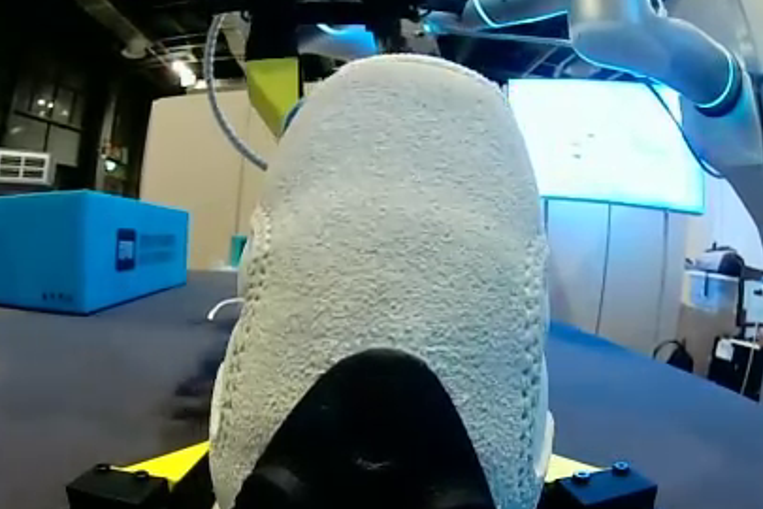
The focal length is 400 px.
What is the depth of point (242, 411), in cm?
6.4
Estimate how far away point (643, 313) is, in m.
2.180
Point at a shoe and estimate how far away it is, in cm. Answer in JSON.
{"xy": [404, 268], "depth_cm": 6.5}
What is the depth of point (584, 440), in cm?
18.5
